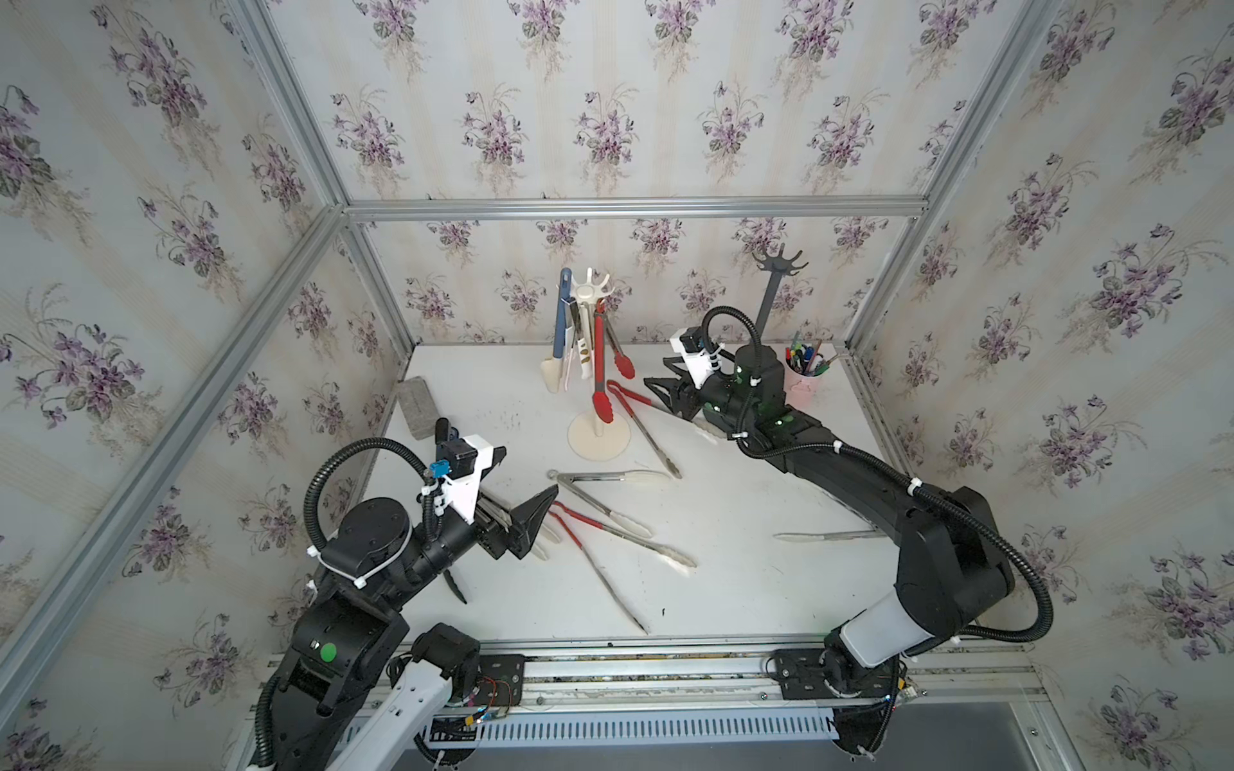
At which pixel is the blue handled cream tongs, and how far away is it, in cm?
(551, 369), 86.7 cm
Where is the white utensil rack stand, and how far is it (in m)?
(608, 441), 1.043 m
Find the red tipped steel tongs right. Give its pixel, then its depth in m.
(603, 329), 0.764 m
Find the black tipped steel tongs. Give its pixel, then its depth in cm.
(449, 577), 82.6 cm
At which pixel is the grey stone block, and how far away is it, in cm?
(421, 413), 105.1 cm
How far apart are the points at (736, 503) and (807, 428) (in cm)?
36.8
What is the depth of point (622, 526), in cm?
91.2
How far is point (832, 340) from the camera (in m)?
1.284
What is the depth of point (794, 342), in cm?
105.5
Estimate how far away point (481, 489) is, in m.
0.959
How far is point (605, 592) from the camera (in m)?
0.830
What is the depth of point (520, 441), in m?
1.044
